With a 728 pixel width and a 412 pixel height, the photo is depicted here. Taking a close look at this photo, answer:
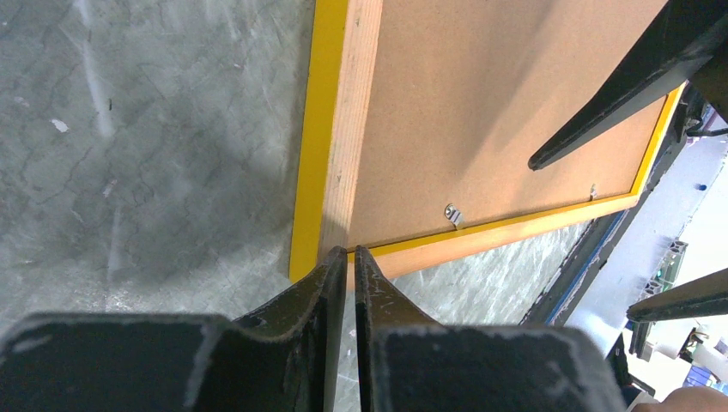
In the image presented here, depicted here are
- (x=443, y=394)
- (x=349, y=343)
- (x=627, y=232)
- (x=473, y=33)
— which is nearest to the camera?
(x=443, y=394)

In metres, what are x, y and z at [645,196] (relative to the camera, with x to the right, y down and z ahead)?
(0.384, -0.016, 0.500)

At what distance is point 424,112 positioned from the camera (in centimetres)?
16.9

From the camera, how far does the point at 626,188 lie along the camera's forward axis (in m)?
0.40

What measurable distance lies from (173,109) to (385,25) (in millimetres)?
82

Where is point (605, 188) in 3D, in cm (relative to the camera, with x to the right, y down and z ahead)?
(23.7, -2.0, 35.9)

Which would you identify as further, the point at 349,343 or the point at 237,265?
the point at 349,343

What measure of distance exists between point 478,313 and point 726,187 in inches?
39.47

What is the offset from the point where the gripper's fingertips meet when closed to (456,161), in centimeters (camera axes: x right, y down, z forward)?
(5.5, -4.2, 4.7)

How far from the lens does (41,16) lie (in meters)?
0.09

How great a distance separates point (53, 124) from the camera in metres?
0.10

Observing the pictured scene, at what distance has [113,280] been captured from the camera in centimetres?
12.0

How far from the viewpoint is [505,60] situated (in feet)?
0.63

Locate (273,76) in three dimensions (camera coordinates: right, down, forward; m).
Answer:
(-0.031, -0.046, 0.130)

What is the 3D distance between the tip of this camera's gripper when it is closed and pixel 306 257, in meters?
0.02

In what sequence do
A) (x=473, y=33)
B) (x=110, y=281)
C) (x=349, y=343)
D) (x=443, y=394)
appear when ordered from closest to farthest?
(x=443, y=394), (x=110, y=281), (x=473, y=33), (x=349, y=343)

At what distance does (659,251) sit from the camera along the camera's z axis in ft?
2.46

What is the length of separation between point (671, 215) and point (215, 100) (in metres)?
0.86

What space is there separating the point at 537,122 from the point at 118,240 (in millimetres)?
233

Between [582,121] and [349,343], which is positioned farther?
[349,343]

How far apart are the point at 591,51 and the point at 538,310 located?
0.26 metres

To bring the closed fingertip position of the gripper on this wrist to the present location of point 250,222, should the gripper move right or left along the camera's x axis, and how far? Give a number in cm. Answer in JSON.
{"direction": "left", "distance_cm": 3.8}

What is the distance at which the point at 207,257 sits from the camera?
138mm

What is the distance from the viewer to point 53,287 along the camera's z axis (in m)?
0.11

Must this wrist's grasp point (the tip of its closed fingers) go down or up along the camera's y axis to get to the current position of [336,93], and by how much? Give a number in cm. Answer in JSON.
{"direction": "up", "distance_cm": 5.7}

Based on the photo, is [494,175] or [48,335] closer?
[48,335]

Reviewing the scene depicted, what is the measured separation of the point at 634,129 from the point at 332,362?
387 millimetres
